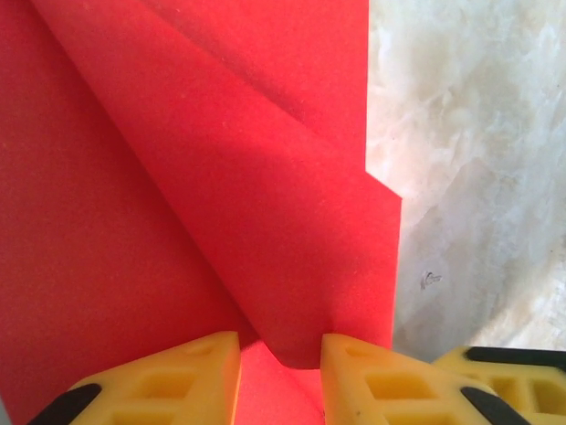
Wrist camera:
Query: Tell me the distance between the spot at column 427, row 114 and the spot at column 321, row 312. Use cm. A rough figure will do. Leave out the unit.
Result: 8
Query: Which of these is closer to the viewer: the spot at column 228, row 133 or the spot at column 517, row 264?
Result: spot at column 228, row 133
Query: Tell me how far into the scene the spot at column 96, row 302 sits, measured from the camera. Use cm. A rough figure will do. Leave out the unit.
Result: 7
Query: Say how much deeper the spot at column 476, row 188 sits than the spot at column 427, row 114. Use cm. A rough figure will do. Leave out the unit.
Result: 3
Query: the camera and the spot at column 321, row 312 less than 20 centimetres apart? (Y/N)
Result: Y
